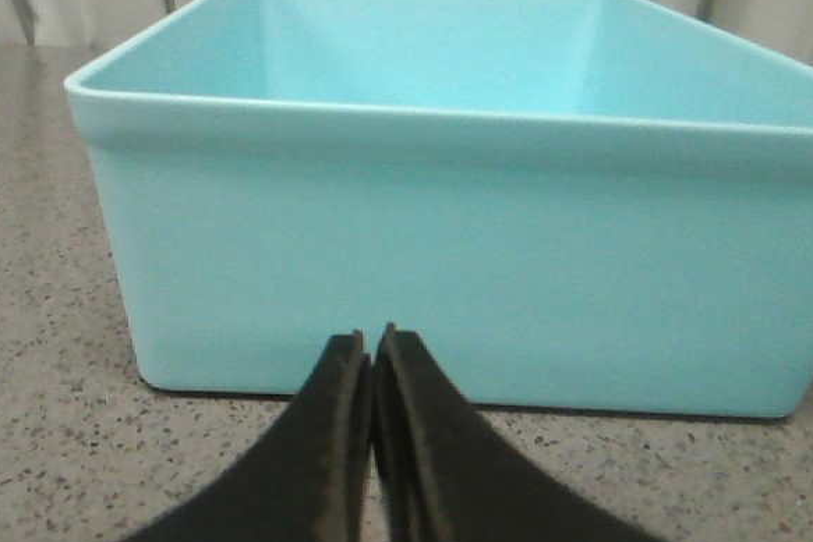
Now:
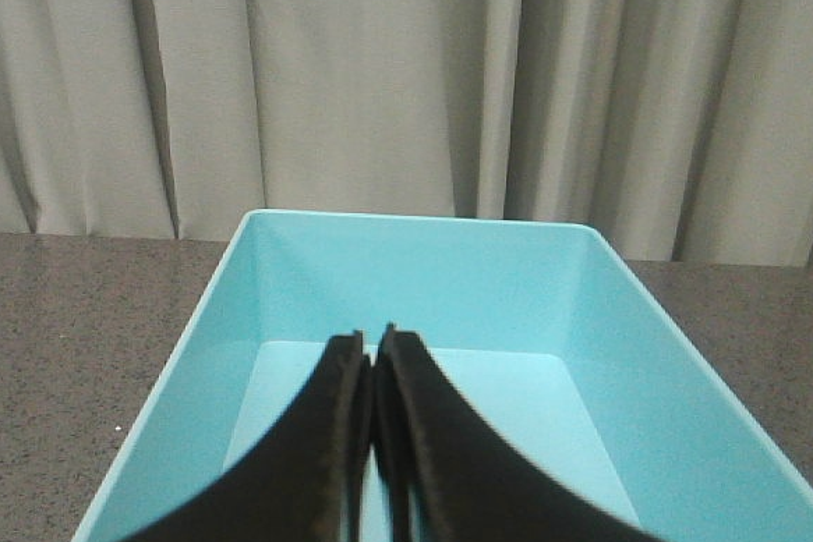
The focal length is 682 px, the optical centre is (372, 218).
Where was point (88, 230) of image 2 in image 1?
[87, 41]
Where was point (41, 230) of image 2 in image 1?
[38, 42]
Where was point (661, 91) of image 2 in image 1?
out of view
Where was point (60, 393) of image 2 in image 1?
[65, 142]
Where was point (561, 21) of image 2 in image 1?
out of view
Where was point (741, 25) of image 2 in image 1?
out of view
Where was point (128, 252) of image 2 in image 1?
hidden
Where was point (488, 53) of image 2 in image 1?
out of view
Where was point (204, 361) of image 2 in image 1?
[207, 53]
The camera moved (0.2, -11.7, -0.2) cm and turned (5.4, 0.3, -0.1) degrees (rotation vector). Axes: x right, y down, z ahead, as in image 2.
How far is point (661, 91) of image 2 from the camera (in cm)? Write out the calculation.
Same point in image 1: out of view, so can't triangulate
Depth ≈ 63.4 cm
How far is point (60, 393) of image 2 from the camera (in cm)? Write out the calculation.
Same point in image 1: (65, 142)
Lens distortion: small
With the camera's turn undone = (65, 142) rotated by (-5.4, -0.3, 0.1) degrees = (63, 206)
Disparity in y = 206 - 393 = -187 px
Pixels from centre = 206 - 218 = -12 px
Depth = (focal length · move down - pixels from centre · move ahead) / disparity = (682 · (-11.7) - (-12) · (-0.2)) / (-187) = (-7979.4 - 2.4) / (-187) = -7981.8 / (-187) = 42.7 cm
